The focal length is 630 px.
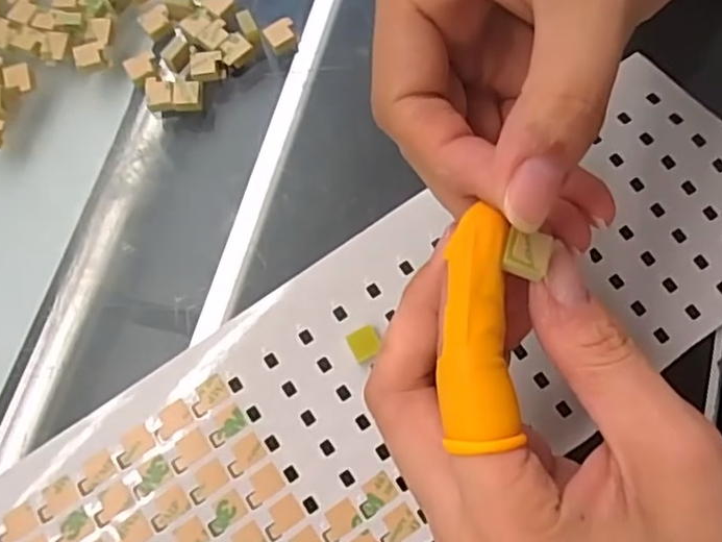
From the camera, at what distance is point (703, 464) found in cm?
13.1

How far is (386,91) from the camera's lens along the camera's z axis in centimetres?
15.0

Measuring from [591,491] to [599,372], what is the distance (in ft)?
0.085

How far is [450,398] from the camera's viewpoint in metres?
0.137

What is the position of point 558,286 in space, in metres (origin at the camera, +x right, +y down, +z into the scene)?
(0.047, 0.004, 0.147)

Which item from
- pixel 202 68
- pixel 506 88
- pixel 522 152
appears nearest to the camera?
pixel 522 152

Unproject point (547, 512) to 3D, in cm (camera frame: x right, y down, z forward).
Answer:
(3.8, 4.9, 12.7)

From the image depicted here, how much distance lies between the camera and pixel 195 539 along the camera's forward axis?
0.207 m

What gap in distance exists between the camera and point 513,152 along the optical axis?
13.4 centimetres

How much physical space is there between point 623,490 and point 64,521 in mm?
175

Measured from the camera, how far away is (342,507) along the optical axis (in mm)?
206

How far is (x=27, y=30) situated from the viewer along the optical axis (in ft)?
0.860

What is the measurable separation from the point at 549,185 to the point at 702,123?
13.4 cm

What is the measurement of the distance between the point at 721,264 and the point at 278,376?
0.163 meters

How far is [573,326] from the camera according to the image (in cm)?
14.4

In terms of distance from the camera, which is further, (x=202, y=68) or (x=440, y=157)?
(x=202, y=68)

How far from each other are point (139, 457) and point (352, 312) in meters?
0.086

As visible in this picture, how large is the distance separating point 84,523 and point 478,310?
15.5 cm

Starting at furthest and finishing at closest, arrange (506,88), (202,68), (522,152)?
1. (202,68)
2. (506,88)
3. (522,152)

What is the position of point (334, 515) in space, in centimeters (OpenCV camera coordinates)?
(-0.8, 8.0, 20.6)

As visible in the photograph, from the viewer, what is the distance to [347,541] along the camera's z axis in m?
0.203

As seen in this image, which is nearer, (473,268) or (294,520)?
(473,268)

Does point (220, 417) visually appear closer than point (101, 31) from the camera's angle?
Yes
